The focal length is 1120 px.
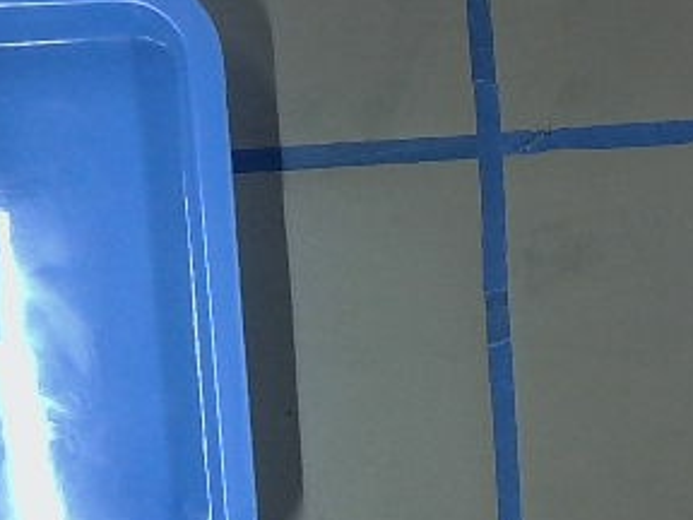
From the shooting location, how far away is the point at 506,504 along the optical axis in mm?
486

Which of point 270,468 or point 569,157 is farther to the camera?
point 270,468

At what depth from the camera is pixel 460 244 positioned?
0.472 meters

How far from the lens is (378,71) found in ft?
1.530

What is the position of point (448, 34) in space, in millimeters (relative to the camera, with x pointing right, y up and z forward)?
(42, 93, 461)

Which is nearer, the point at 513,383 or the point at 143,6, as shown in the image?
the point at 143,6

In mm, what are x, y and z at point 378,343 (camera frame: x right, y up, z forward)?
(14, -36, 482)

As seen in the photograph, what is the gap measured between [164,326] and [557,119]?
0.188 metres

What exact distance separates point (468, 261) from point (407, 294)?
29 millimetres

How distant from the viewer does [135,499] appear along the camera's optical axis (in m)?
0.500

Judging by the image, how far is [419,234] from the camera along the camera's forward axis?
0.474 m

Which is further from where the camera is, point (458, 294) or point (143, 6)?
point (458, 294)

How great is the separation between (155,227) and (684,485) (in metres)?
0.253

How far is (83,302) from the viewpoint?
1.613 feet

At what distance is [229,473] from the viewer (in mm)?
464

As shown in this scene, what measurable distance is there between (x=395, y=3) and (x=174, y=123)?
10.4cm

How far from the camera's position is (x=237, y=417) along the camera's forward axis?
1.510ft

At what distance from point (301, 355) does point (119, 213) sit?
97 mm

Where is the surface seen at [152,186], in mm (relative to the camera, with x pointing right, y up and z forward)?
(-80, 31, 482)

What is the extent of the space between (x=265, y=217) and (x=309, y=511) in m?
0.130

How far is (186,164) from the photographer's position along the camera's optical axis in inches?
18.81
